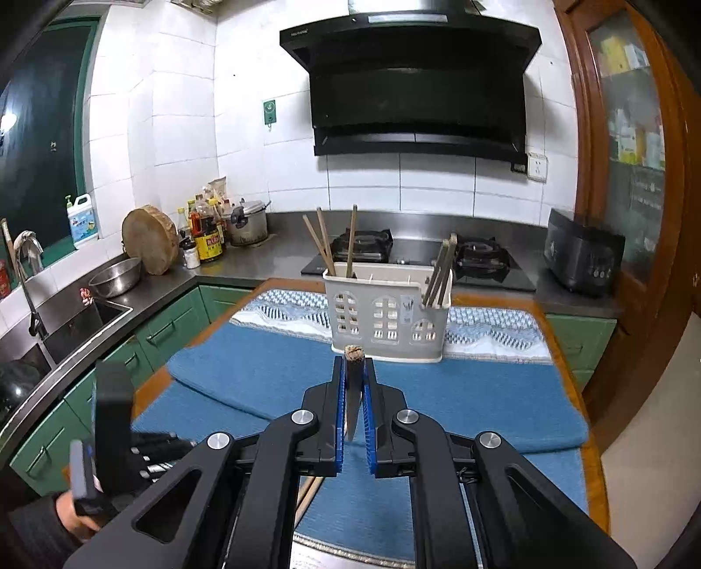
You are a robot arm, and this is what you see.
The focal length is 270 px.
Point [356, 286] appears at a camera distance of 39.1cm.
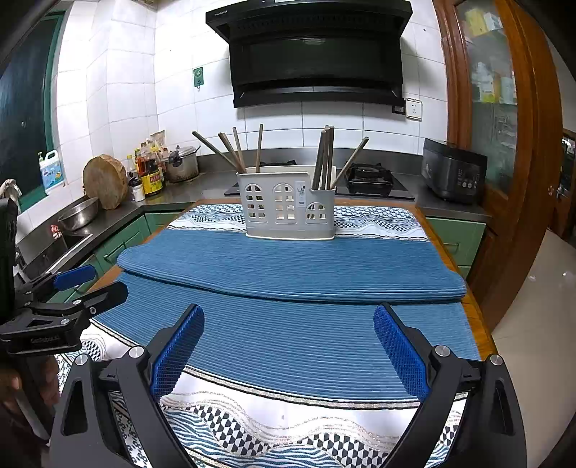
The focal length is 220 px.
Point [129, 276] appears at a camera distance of 38.8cm.
